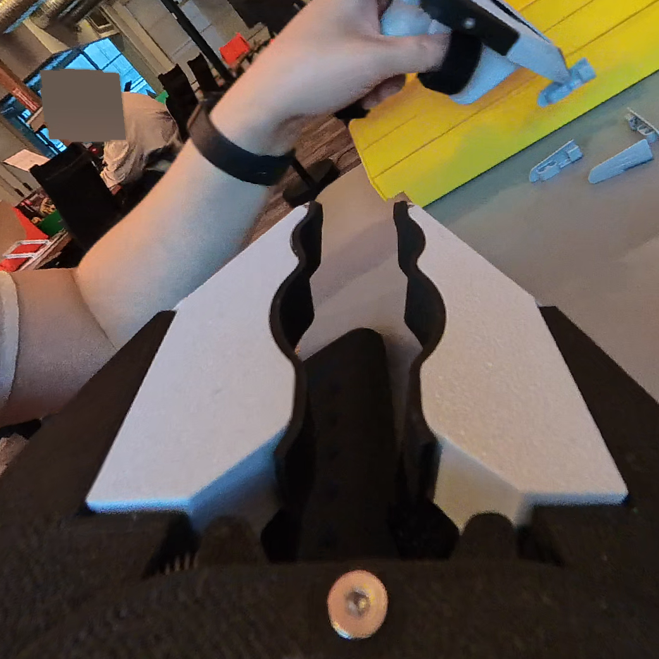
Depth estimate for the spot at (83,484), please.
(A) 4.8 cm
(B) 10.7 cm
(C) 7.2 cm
(C) 7.2 cm

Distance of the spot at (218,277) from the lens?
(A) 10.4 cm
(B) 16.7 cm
(A) 10.4 cm

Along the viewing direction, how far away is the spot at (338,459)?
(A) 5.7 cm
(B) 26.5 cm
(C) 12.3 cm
(B) 26.5 cm

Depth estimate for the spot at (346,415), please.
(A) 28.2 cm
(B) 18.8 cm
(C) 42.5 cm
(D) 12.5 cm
(A) 28.2 cm

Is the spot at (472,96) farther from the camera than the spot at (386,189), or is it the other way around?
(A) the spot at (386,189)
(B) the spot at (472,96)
(A) the spot at (386,189)

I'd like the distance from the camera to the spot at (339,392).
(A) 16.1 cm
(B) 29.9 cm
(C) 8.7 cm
(B) 29.9 cm

